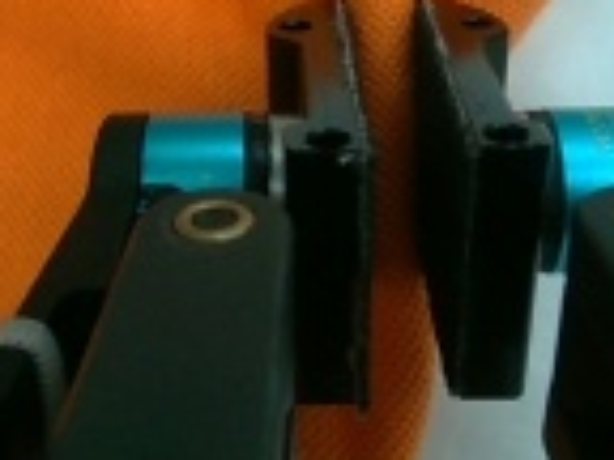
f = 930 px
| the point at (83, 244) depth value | 3.2 inches. |
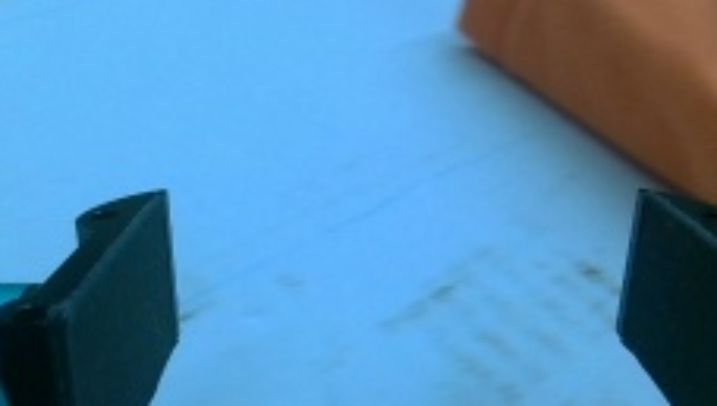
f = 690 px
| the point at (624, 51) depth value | 9.4 inches. |
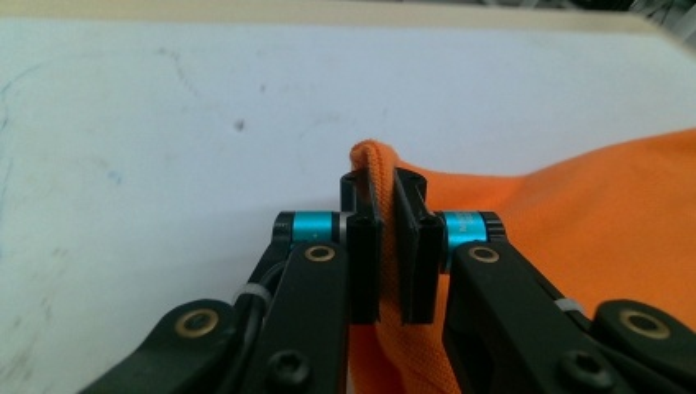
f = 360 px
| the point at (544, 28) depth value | 13.9 inches. |
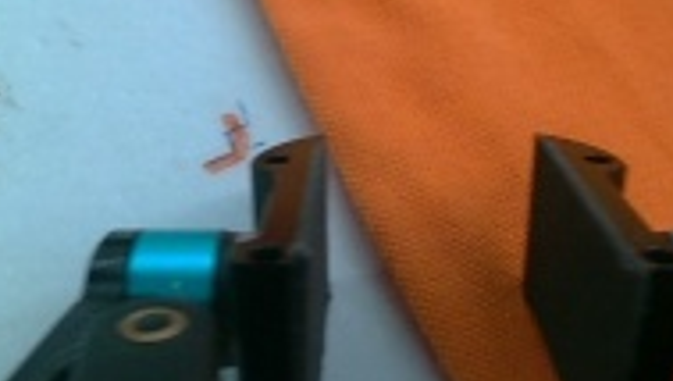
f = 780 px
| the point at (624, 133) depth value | 4.7 inches. |
